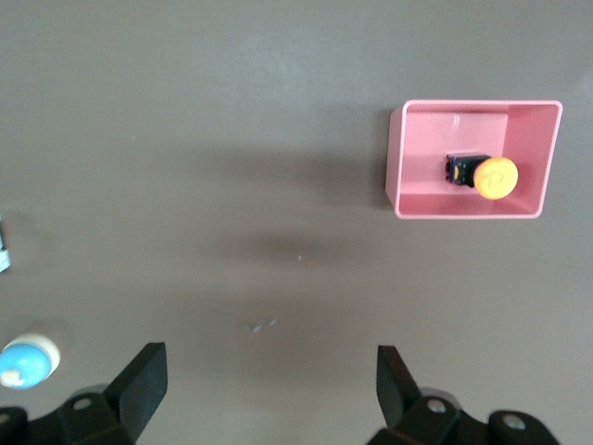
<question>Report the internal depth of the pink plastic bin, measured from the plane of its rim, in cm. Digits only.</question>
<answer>6.8</answer>
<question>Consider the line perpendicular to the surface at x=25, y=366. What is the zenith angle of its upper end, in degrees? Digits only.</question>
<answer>24</answer>
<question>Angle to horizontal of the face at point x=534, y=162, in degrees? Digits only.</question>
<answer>86</answer>
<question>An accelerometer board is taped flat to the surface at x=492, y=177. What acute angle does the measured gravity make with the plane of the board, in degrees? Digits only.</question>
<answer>85</answer>
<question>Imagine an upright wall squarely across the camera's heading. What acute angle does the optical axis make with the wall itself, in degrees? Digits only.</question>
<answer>16</answer>
